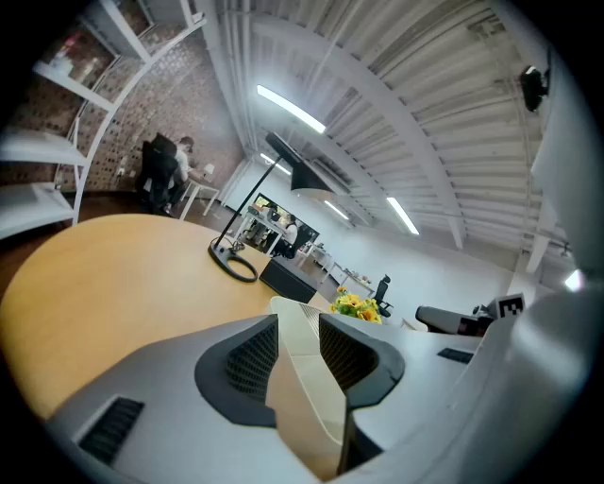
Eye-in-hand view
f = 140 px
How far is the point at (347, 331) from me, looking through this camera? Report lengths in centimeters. 7.5 centimeters.
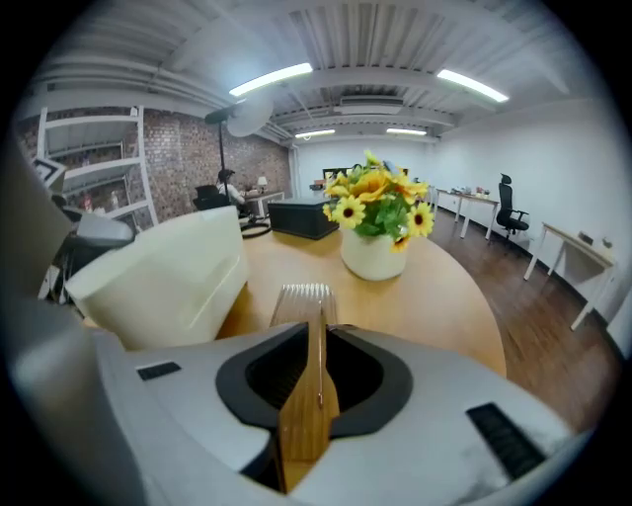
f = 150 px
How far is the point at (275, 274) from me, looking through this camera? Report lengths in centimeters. 28.8 centimeters.
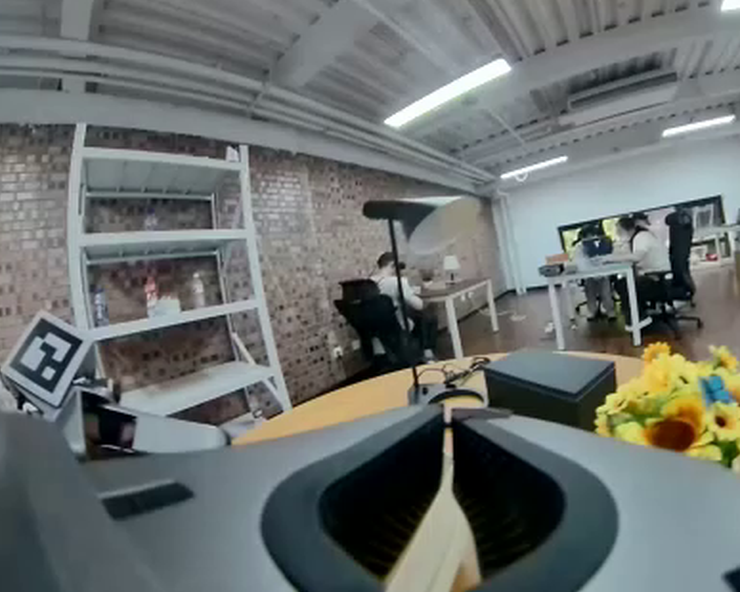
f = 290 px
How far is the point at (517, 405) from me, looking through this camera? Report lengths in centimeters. 43.4 centimeters.
